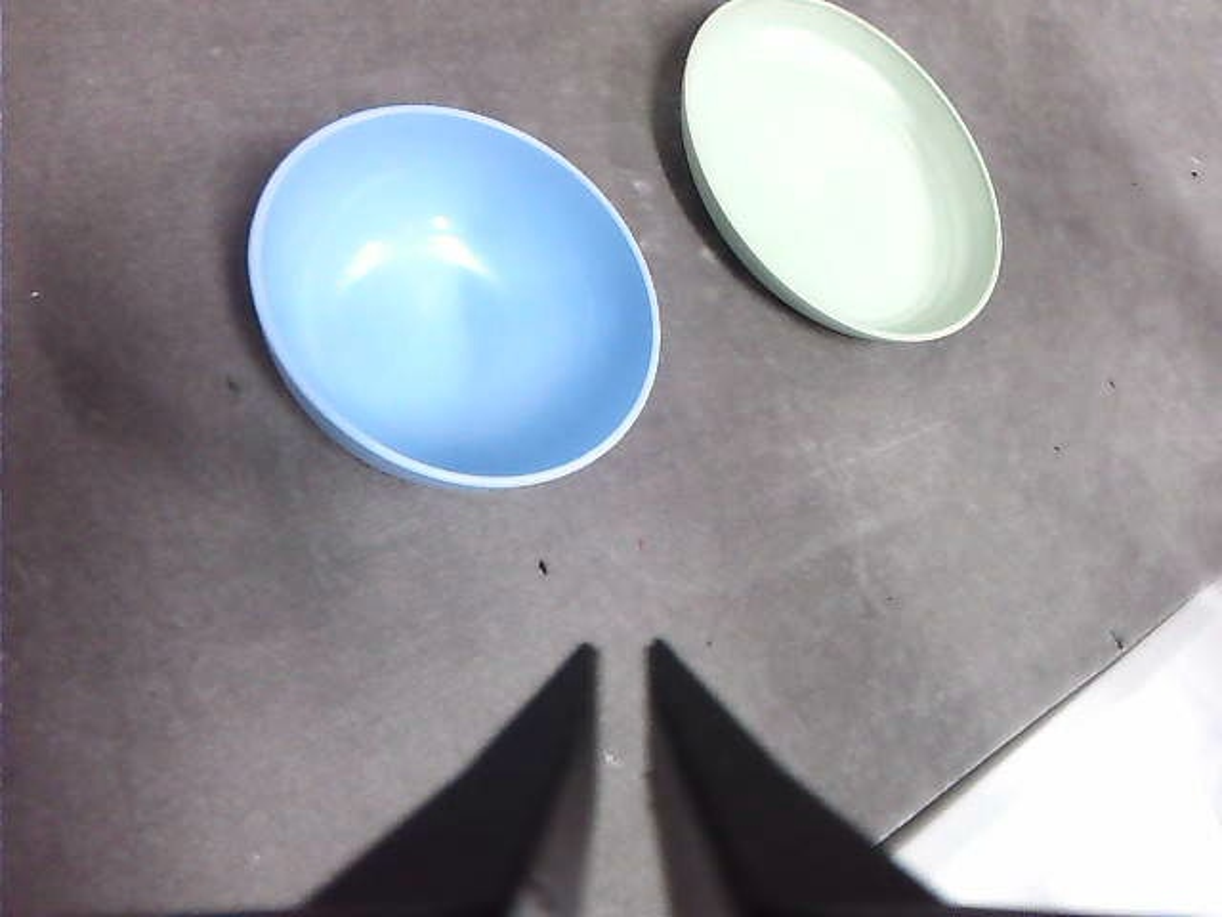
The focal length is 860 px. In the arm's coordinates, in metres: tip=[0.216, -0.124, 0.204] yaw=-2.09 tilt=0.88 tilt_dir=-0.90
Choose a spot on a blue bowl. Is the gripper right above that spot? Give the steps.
Blue bowl: pixel (455, 304)
Spot straight below the gripper: (394, 781)
Gap right in the picture ≈ 0.002 m
Gap up in the picture ≈ 0.170 m
Picture right, in the arm's axes = (cos(yaw), sin(yaw)) = (cos(-2.09), sin(-2.09)) = (-0.496, -0.868)
Picture up, in the arm's axes = (-sin(yaw), cos(yaw)) = (0.868, -0.496)
Move = gap right × picture right + gap up × picture up = 0.002 × (-0.496, -0.868) + 0.170 × (0.868, -0.496) = (0.147, -0.086) m
Target = tip + move = (0.216, -0.124) + (0.147, -0.086) = (0.363, -0.210) m
Length of the move = √(0.147² + (-0.086)²) = 0.170 m
Lined up (within 0.02 m)? 0.170 ≥ 0.02, so no
